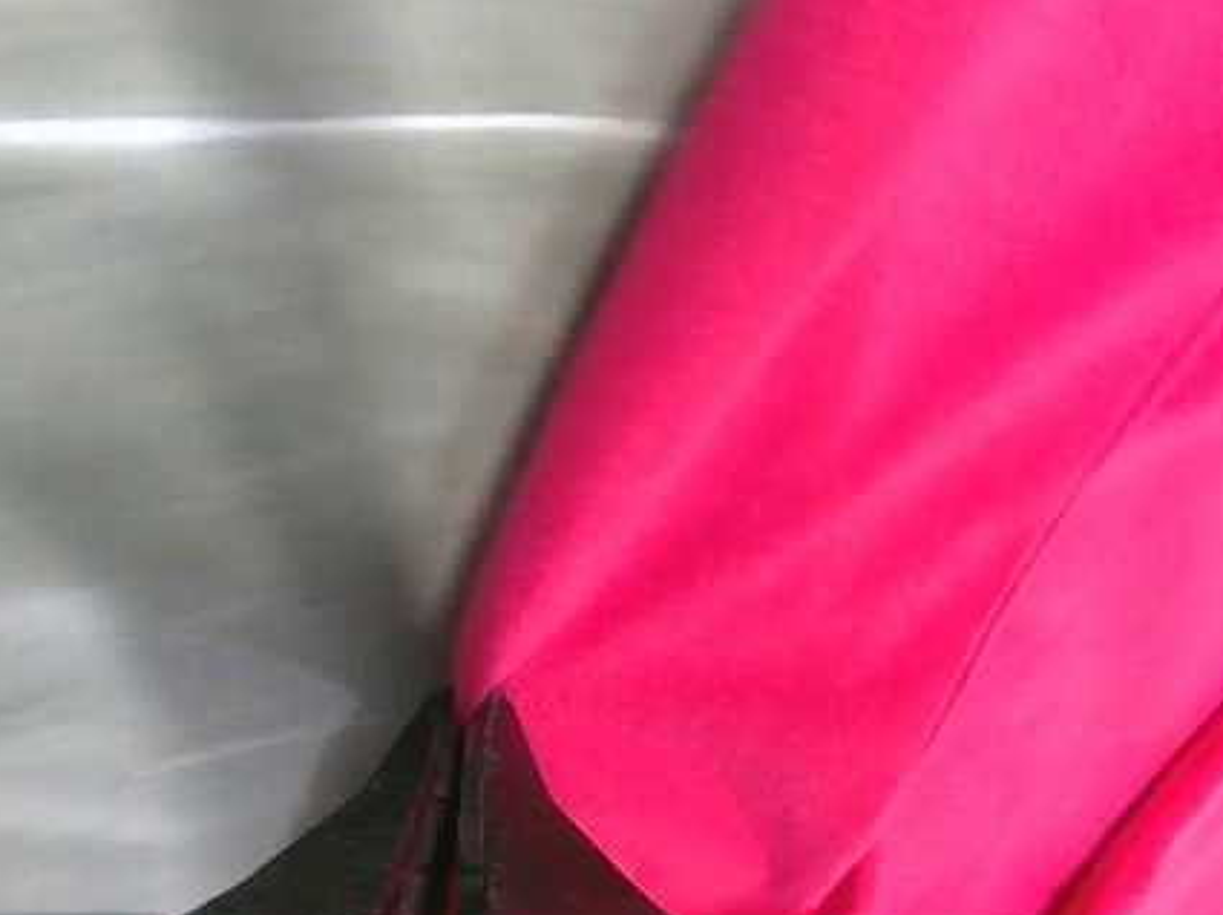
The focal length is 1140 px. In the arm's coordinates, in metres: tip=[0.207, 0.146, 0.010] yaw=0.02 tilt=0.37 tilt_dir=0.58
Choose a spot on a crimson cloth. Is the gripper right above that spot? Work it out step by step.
Crimson cloth: pixel (939, 579)
Going straight down, the gripper lands at: (461, 709)
Offset right in the picture: about 0.072 m
Offset up in the picture: about 0.005 m
Picture right, in the arm's axes = (cos(yaw), sin(yaw)) = (cos(0.02), sin(0.02)) = (1.000, 0.020)
Picture up, in the arm's axes = (-sin(yaw), cos(yaw)) = (-0.020, 1.000)
Move = offset right * picture right + offset up * picture up = 0.072 * (1.000, 0.020) + 0.005 * (-0.020, 1.000) = (0.072, 0.006) m
Target = tip + move = (0.207, 0.146) + (0.072, 0.006) = (0.279, 0.152) m
Distance to move = sqrt(0.072^2 + 0.006^2) = 0.072 m
Lined up (within 0.02 m)? 0.072 >= 0.02, so no
